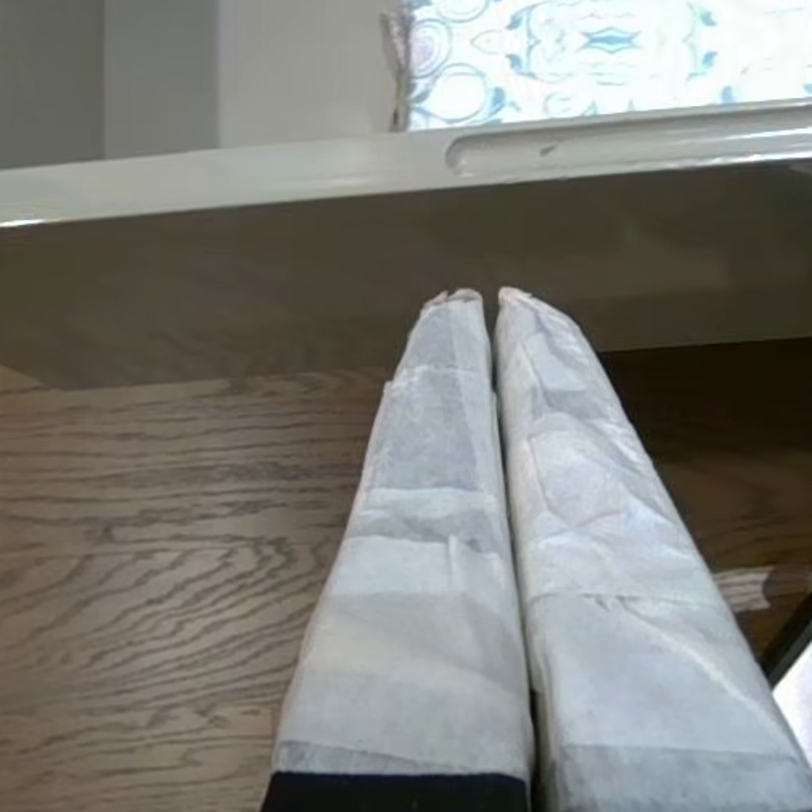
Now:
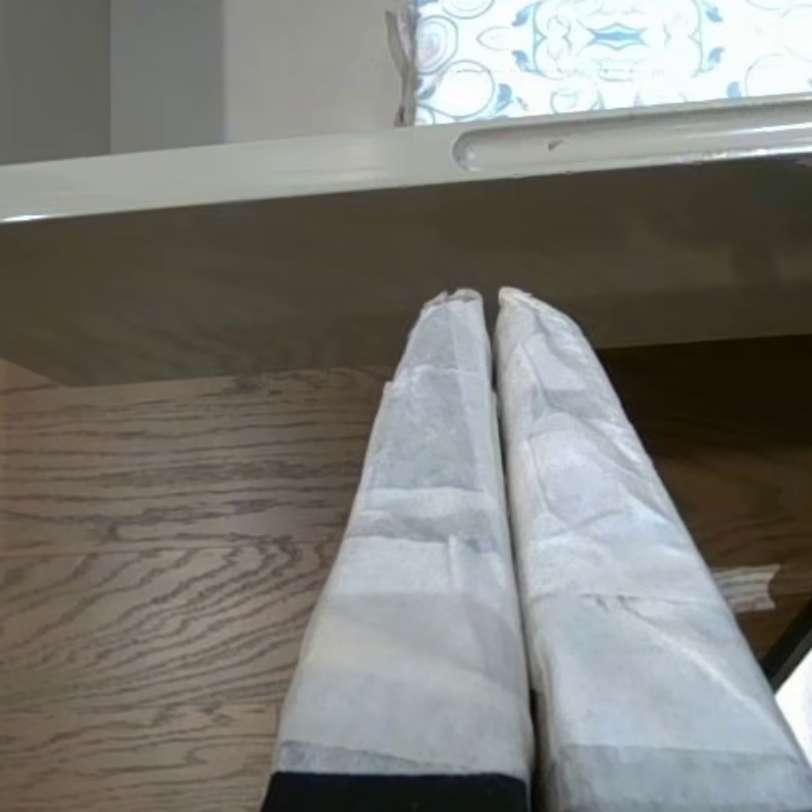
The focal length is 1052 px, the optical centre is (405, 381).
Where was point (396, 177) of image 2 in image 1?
[389, 182]
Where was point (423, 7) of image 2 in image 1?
[417, 10]
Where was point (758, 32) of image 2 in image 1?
[752, 37]
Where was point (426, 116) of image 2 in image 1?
[420, 120]
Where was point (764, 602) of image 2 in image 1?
[759, 602]
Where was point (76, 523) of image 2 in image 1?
[71, 525]
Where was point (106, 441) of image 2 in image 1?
[101, 442]
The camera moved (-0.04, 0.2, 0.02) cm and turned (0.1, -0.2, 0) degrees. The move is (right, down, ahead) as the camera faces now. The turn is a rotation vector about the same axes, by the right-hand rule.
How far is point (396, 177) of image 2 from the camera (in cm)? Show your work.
Same point in image 1: (389, 182)
Lens distortion: small
With the camera's turn undone = (389, 182) rotated by (-0.1, 0.2, 0) degrees = (393, 184)
Parallax in y = 184 − 177 = 7 px, too small to triangulate
Depth by eye ≈ 29.9 cm
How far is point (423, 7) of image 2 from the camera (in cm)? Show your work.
Same point in image 1: (417, 10)
Lens distortion: small
With the camera's turn undone = (417, 10) rotated by (-0.1, 0.2, 0) degrees = (421, 12)
Parallax in y = 12 − 7 = 5 px, too small to triangulate
Depth by eye ≈ 51.1 cm
